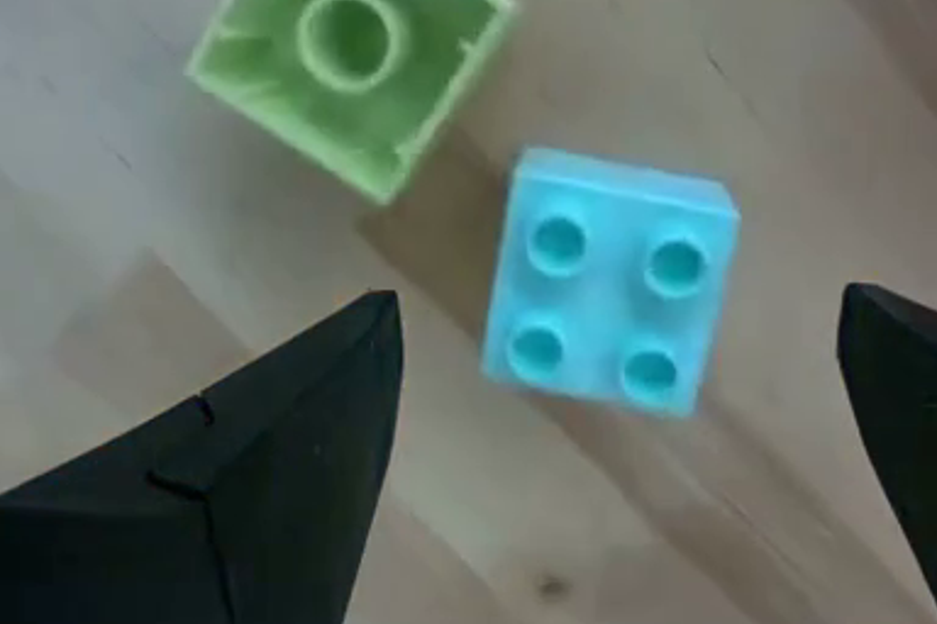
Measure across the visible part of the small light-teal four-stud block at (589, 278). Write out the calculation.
Actual span ≈ 3.1 cm
Edge pixels: (499, 261), (719, 303)
Span in pixels = sqrt((719 - 499)^2 + (303 - 261)^2) = 224 px
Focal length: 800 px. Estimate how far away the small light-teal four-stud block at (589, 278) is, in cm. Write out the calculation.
Depth = focal length * actual span / span in pixels = 800 * 3.1 / 224 = 11.1 cm
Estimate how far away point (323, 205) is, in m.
0.131
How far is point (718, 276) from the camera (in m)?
0.109
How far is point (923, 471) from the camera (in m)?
0.087
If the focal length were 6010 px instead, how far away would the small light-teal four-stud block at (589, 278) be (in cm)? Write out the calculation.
Depth = focal length * actual span / span in pixels = 6010 * 3.1 / 224 = 83.2 cm
